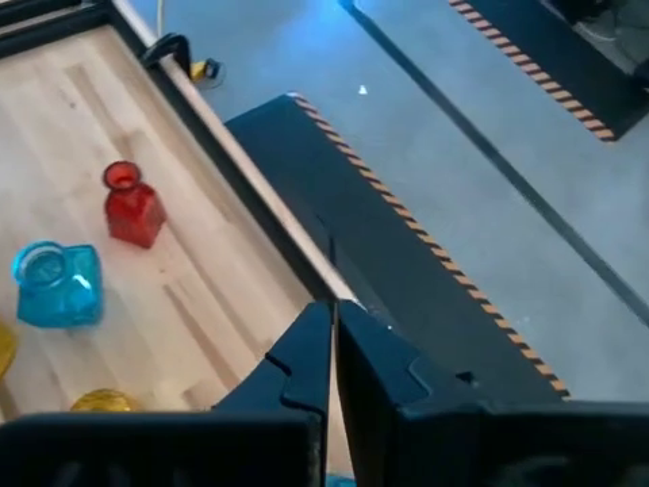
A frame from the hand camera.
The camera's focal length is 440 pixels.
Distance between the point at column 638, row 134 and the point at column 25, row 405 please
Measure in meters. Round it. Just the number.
2.56
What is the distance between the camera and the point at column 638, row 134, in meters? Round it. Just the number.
2.15
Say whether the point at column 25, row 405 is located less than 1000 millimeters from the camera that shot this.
yes
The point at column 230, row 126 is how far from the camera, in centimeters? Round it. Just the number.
161
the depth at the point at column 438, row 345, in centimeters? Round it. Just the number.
145
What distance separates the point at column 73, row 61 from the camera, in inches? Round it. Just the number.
23
